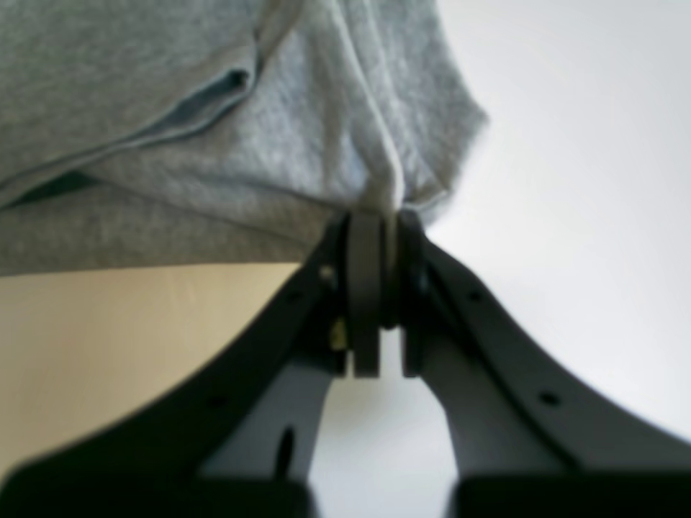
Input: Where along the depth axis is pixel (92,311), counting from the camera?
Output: 15.1 centimetres
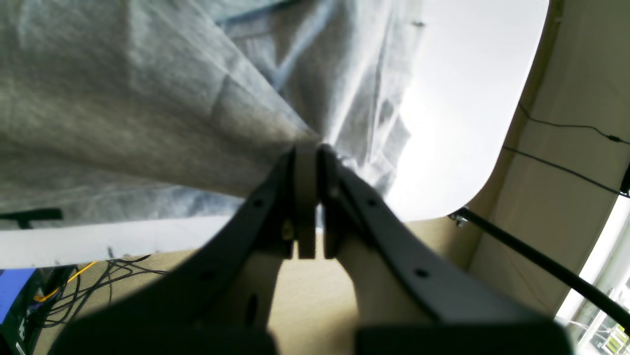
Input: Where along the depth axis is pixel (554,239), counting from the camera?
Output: 105.6 centimetres
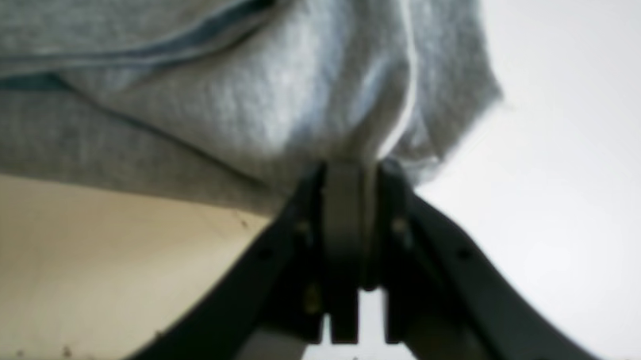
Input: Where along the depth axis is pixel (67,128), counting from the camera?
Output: 13.7 centimetres
